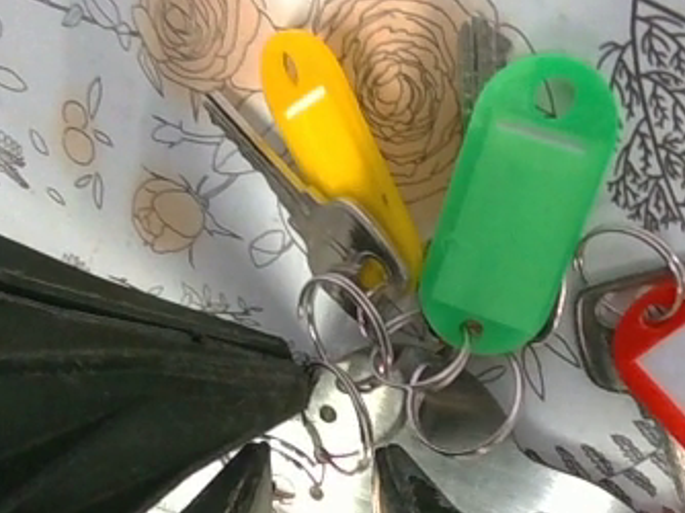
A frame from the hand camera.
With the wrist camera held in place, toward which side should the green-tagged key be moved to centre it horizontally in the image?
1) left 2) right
1

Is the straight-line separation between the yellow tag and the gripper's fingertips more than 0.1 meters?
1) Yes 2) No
2

